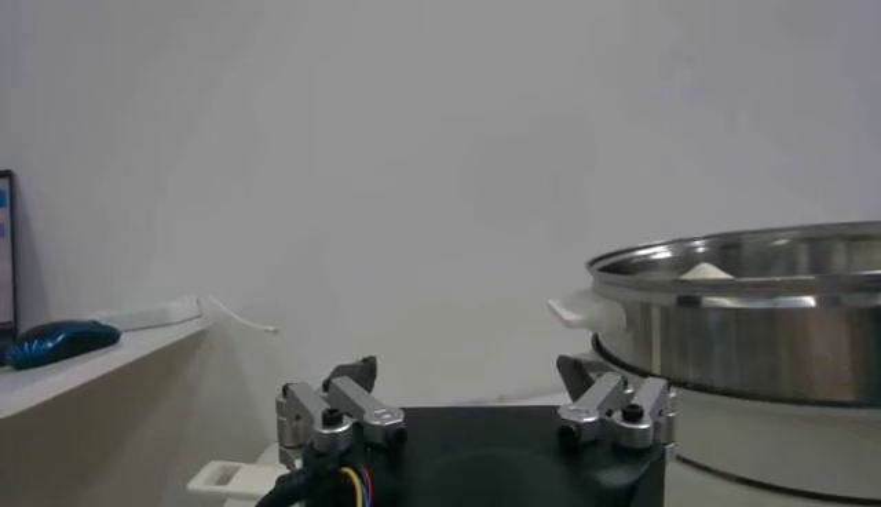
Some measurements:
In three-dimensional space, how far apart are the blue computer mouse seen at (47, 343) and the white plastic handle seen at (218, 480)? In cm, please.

It's about 22.5 cm.

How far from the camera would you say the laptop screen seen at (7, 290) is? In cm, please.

Roughly 63.2 cm from the viewpoint.

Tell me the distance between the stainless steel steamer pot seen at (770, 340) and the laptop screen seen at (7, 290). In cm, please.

Somewhere around 87.9 cm.

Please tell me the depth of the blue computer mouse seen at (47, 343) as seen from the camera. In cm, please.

The depth is 44.6 cm.

